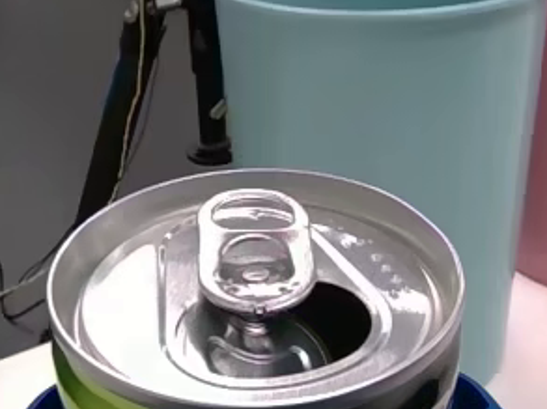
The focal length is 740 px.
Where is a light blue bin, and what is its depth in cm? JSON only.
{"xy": [432, 73], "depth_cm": 28.9}
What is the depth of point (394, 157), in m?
0.307
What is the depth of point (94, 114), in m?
2.913
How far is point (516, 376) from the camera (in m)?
0.406
